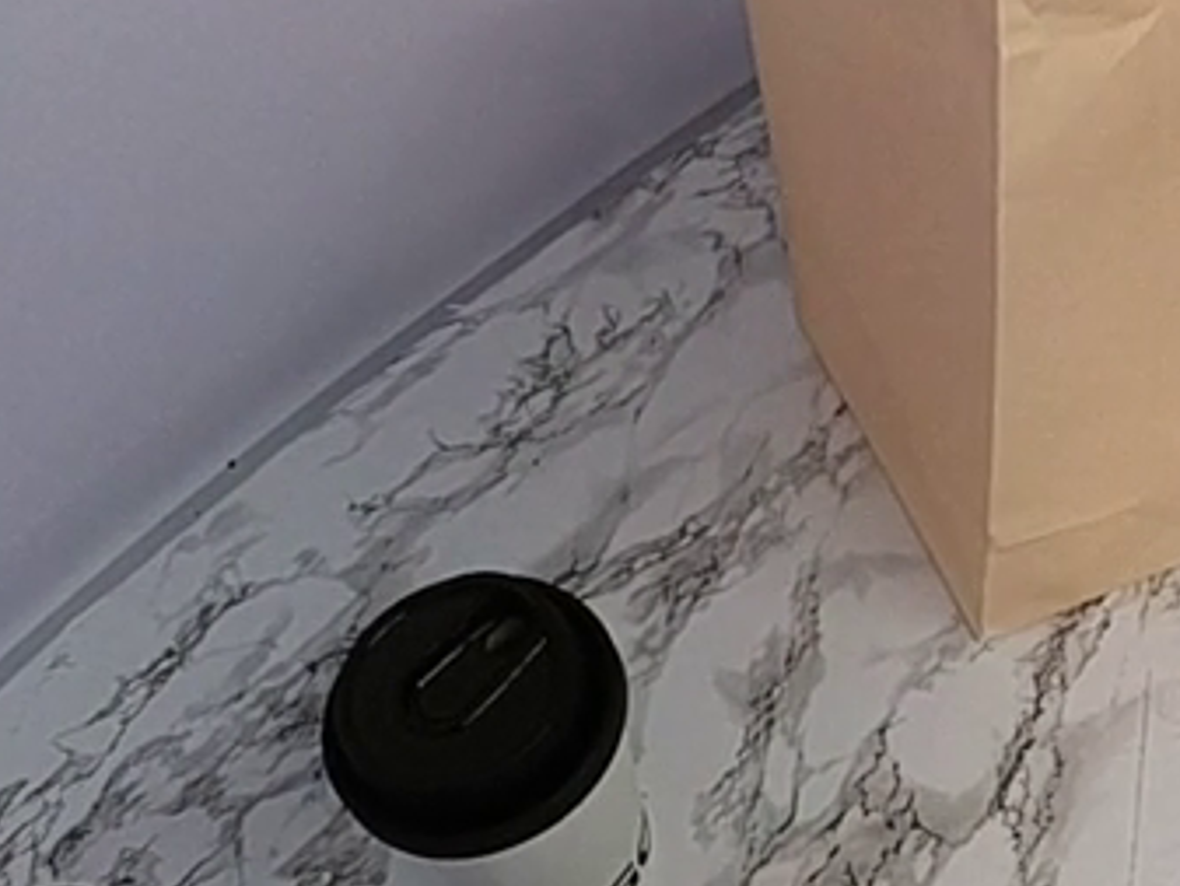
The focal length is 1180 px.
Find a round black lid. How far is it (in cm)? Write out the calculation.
Position in the image: (474, 716)
Endpoints: (365, 823), (583, 605)
Apparent span = √((583 − 365)² + (823 − 605)²) = 308 px
Actual span ≈ 8.7 cm
Depth = focal length × actual span / apparent span = 1180 × 8.7 / 308 = 33.3 cm
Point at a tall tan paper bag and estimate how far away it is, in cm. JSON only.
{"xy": [1045, 47], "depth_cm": 26.1}
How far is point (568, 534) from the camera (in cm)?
51.3
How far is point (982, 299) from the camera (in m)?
0.326
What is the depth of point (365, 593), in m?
0.517
